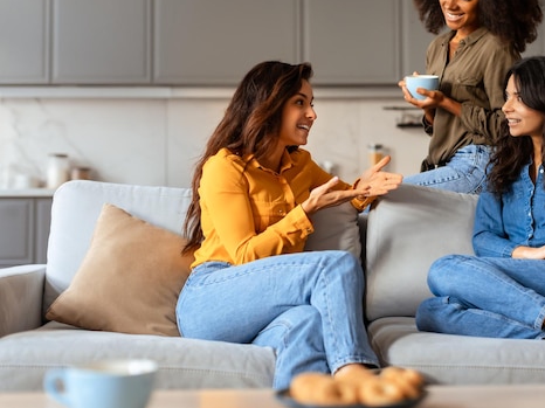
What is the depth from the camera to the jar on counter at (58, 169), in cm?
541.4
